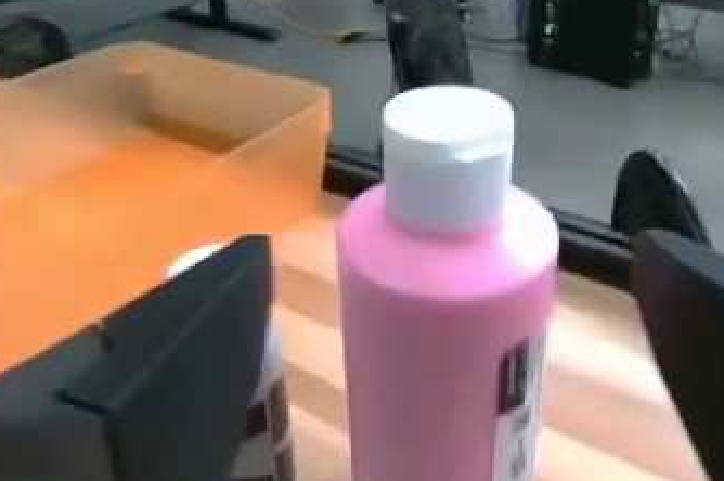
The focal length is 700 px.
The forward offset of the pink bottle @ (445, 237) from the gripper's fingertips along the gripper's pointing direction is 3 cm.
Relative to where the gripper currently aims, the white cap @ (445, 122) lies 0 cm left and 1 cm up.
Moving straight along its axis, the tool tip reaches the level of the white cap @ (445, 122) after 4 cm.
